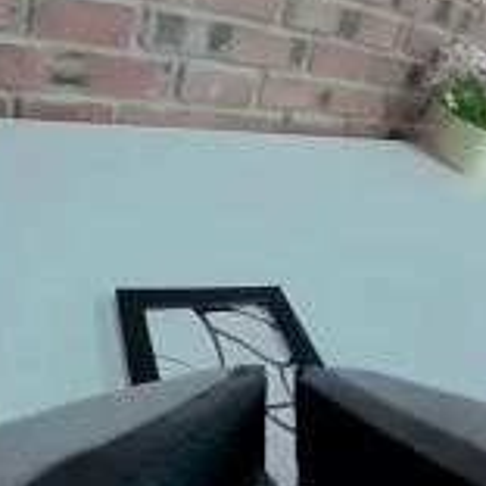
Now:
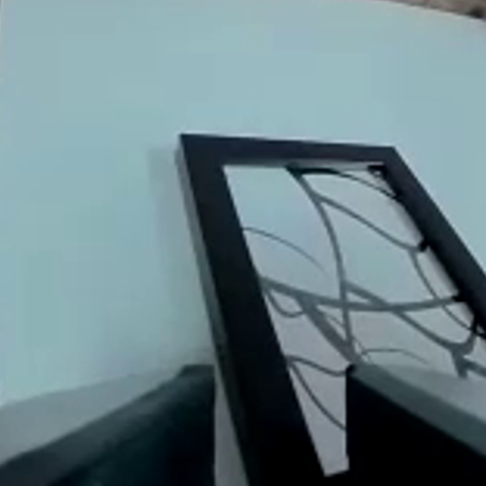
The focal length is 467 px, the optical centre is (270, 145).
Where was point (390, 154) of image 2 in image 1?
[275, 291]
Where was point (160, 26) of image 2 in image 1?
[106, 188]
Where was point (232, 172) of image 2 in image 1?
[151, 316]
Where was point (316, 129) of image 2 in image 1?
[224, 273]
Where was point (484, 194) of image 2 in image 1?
[359, 316]
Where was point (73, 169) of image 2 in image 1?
[41, 317]
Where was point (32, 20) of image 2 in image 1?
[5, 188]
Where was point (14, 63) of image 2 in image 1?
out of view
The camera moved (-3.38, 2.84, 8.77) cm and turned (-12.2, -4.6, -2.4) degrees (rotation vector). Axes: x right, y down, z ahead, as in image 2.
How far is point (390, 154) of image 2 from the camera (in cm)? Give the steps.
Same point in image 1: (275, 291)
Lens distortion: small
Without the rotation = (275, 291) rotated by (12.2, 4.6, 2.4) degrees = (308, 188)
Shift in x = 308 - 390 = -82 px
Pixels from centre = 308 - 270 = 38 px
Depth = (focal length · move right - pixels from centre · move ahead) / shift = (467 · (-3.38) - 38 · 8.77) / (-82) = (-1578.46 - 333.26) / (-82) = -1911.72 / (-82) = 23.3 cm
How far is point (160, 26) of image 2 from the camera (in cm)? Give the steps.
Same point in image 1: (106, 188)
Lens distortion: too large to triangulate
Estimated depth ≈ 30.5 cm
